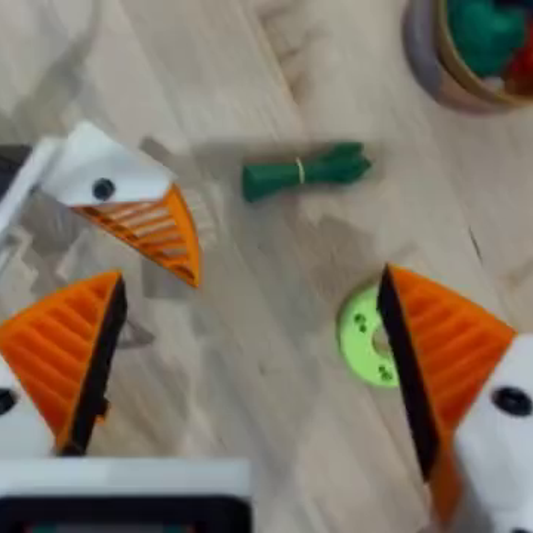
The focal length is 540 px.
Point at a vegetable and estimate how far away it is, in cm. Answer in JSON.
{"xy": [307, 172], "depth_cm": 42.2}
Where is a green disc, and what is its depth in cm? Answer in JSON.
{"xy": [361, 333], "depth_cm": 45.2}
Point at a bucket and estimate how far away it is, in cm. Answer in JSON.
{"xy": [523, 43], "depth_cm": 37.2}
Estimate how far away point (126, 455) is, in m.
0.490
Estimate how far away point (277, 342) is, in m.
0.473
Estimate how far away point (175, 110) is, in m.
0.432
